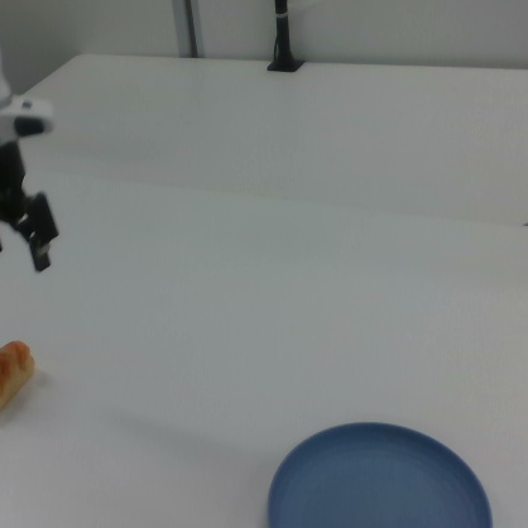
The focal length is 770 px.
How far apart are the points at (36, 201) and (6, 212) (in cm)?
4.7
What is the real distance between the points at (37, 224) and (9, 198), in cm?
4.7
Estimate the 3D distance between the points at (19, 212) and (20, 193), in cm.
2.6
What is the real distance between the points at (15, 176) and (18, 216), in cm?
5.3
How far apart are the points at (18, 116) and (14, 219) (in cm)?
13.1
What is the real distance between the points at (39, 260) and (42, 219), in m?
0.06
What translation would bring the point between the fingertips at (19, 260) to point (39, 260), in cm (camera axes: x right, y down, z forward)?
3.3, -0.2, -4.3
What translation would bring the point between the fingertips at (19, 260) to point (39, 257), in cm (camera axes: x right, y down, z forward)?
3.4, -0.7, -4.7
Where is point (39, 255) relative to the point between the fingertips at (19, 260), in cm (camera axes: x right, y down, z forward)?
3.4, -0.8, -4.8
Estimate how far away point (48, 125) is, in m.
0.86
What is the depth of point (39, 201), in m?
0.89
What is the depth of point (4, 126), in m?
0.85
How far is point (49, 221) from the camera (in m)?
0.90
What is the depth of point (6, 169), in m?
0.88
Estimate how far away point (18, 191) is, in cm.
90.0
